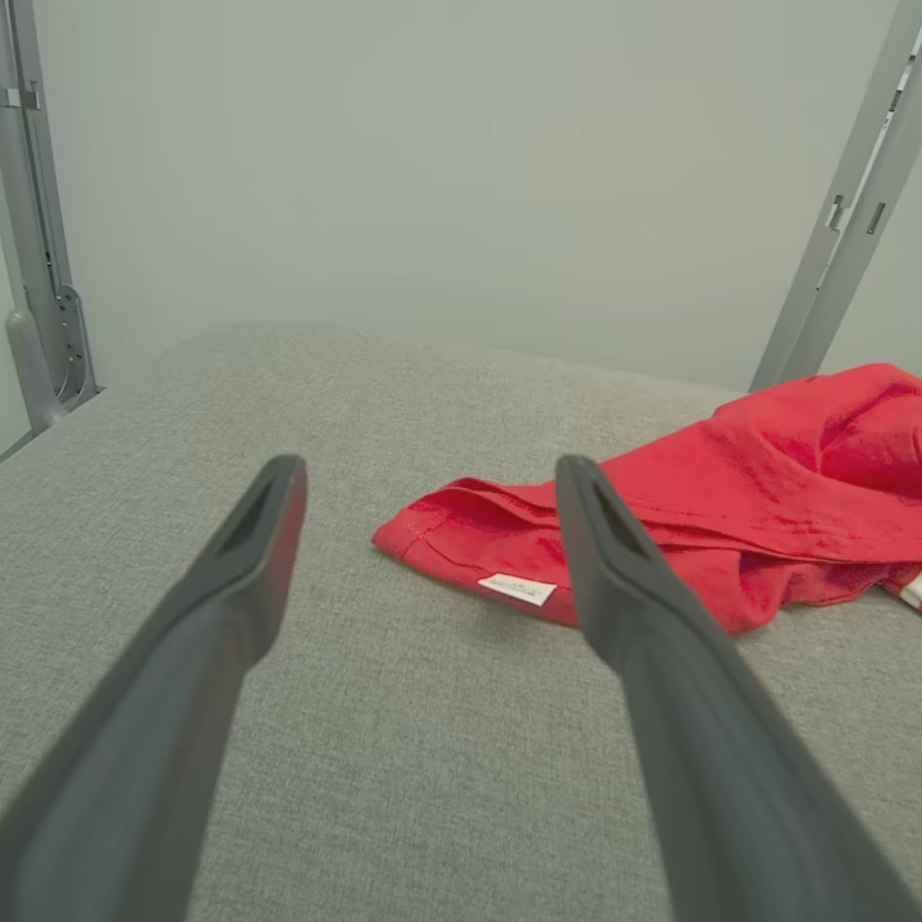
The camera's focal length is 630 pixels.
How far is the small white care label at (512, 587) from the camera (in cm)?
26.1
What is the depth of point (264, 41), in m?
0.711
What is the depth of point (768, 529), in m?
0.291
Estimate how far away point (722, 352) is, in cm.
79.7
